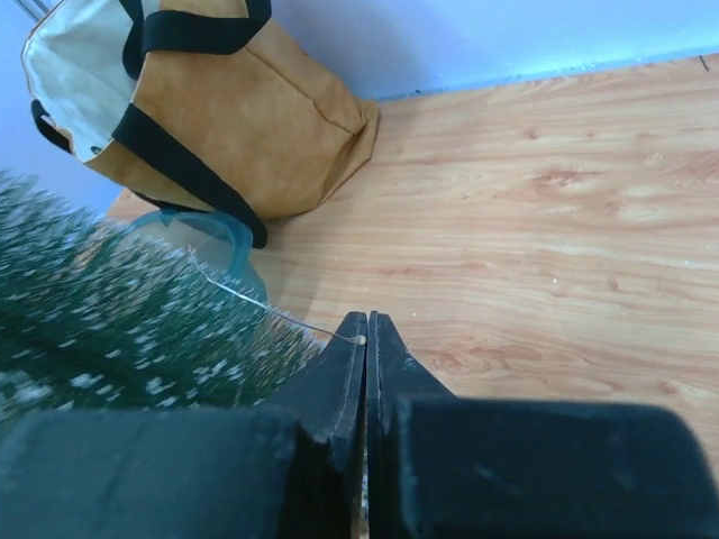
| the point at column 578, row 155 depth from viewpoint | 17.4 inches |
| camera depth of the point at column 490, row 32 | 21.0 inches |
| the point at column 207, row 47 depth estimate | 16.3 inches |
